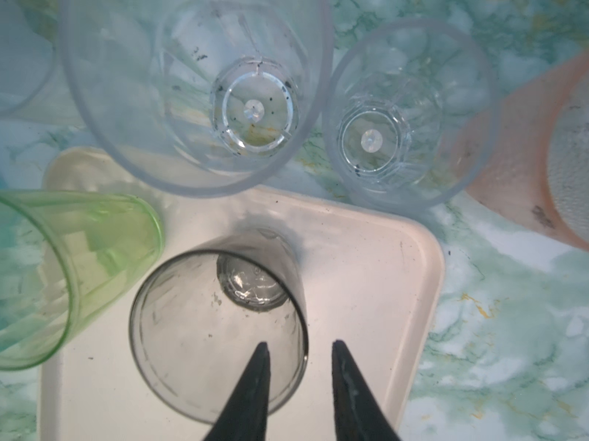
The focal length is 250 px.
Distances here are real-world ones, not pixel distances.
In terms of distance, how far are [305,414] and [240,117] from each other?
21.3 centimetres

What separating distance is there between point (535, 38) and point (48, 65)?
30.7 centimetres

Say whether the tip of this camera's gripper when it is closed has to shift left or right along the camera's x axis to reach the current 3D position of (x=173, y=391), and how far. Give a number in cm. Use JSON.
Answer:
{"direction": "left", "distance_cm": 5.4}

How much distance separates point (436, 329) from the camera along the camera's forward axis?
179 millimetres

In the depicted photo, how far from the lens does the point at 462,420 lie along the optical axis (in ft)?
0.628

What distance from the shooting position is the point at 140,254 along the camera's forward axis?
14.8 cm

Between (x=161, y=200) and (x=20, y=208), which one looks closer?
(x=20, y=208)

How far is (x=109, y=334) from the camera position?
0.197 m

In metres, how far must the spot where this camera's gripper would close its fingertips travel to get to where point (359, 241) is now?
0.091

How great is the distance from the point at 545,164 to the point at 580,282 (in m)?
0.151

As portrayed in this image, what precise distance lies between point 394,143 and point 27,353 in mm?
215

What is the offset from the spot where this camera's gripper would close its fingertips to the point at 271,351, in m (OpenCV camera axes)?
(-0.014, 0.019, 0.042)

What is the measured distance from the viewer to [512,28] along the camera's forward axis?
14.1 centimetres

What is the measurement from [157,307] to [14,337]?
0.076 m

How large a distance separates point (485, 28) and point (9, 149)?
32.2 cm

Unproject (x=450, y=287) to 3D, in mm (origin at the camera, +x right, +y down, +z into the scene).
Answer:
(109, 44, 173)

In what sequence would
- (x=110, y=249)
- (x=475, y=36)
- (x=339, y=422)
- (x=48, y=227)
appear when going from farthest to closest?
(x=475, y=36)
(x=110, y=249)
(x=48, y=227)
(x=339, y=422)

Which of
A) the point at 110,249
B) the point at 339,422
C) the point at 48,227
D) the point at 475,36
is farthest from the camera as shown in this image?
the point at 475,36

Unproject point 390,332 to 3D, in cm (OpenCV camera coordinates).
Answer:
(6.9, 7.5, 17.8)

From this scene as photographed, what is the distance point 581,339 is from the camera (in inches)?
6.81

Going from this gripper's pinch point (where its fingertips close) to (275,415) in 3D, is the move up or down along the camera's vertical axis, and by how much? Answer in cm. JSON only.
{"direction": "down", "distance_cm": 9.6}

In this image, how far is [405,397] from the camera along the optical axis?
17.6 cm

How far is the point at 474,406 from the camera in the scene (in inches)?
7.42

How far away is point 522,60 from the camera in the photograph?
14.3 cm

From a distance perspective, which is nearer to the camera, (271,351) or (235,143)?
(271,351)

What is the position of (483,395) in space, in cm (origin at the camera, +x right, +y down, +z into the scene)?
(14.2, 12.4, 18.6)

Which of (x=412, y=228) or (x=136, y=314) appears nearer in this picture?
(x=136, y=314)
